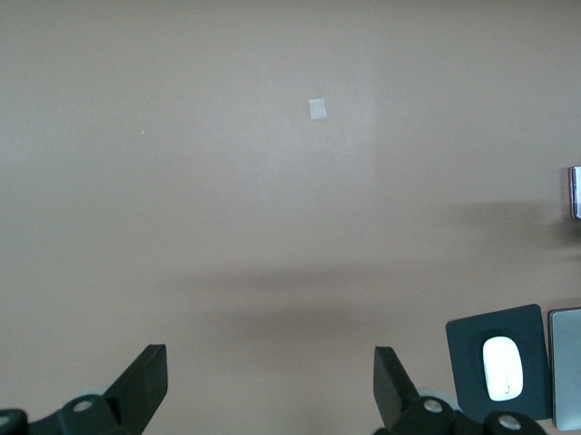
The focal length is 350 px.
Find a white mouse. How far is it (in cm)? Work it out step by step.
Pixel: (501, 357)
Endpoints: (499, 336), (507, 400)
Size in pixels = sqrt((507 - 499)^2 + (400 - 336)^2) = 64 px
Physical size ≈ 10.8 cm
Distance = focal length * physical size / size in pixels = 350 * 10.8 / 64 = 59.1 cm
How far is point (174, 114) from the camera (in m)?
0.552
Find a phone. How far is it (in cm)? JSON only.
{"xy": [564, 321], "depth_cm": 57.5}
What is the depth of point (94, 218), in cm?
56.6
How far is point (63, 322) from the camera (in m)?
0.582
